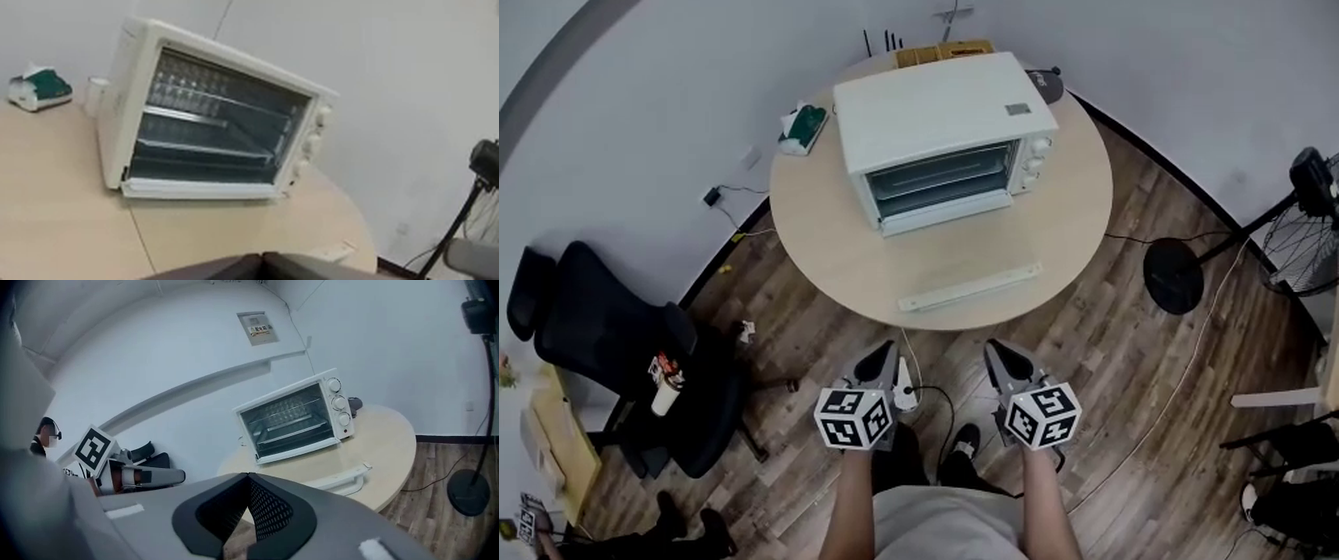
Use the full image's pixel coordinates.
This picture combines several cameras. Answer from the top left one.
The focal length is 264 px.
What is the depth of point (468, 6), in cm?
139.7
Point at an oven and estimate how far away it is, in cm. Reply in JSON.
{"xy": [207, 124], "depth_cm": 68.1}
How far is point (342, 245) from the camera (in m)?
0.408
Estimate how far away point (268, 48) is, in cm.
179.0
